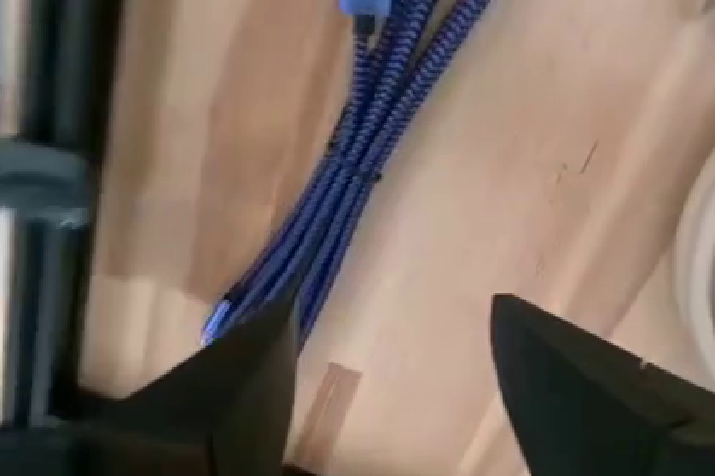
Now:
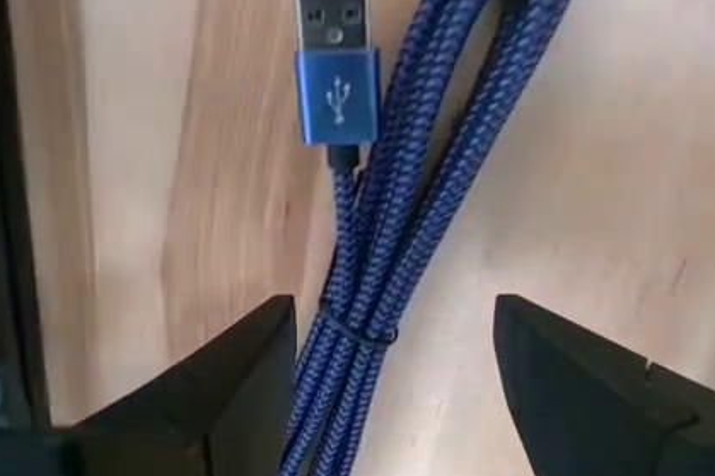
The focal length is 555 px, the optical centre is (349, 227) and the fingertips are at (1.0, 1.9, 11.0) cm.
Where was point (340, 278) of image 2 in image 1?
[348, 122]
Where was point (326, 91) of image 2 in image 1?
out of view
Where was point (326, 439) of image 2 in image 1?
[315, 257]
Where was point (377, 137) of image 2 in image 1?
[390, 14]
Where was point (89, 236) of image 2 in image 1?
[161, 79]
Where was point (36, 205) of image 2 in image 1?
[129, 37]
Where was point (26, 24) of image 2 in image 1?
out of view
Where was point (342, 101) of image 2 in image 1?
out of view
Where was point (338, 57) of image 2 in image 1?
out of view
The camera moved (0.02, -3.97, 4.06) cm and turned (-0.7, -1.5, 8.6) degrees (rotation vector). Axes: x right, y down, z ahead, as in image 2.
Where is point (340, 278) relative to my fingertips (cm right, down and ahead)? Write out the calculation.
Match in image 1: (348, 122)
Lens distortion: small
Corrected for the turn = (348, 122) rotated by (0.7, 1.5, -8.6) degrees = (346, 115)
Parallax in y = 115 − 278 = -163 px
Pixels from centre = 115 − 227 = -112 px
Depth = (focal length × move down − pixels from centre × move ahead) / parallax = (555 × (-3.97) − (-112) × 4.06) / (-163) = (-2203.35 − (-454.72)) / (-163) = -1748.63 / (-163) = 10.7 cm
Right of the camera = (x − centre x) × depth / focal length = (340 − 349) × 10.7 / 555 = -0.2 cm
Down from the camera = (y − centre y) × depth / focal length = (278 − 227) × 10.7 / 555 = 1.0 cm
Offset = (right, down, depth) − fingertips = (-0.2, 1.0, 10.7) − (1.0, 1.9, 11.0) = (-1.2, -0.9, -0.3) cm
Is that point where the fingertips would close? yes
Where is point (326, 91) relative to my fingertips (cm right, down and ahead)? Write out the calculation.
Match in image 1: out of view, so can't triangulate
Estimated depth ≈ 9.2 cm
Right of the camera = (x − centre x) × depth / focal length = (326 − 349) × 9.2 / 555 = -0.4 cm
Down from the camera = (y − centre y) × depth / focal length = (91 − 227) × 9.2 / 555 = -2.3 cm
Offset = (right, down, depth) − fingertips = (-0.4, -2.3, 9.2) − (1.0, 1.9, 11.0) = (-1.4, -4.2, -1.8) cm
Is that point where the fingertips would close? no
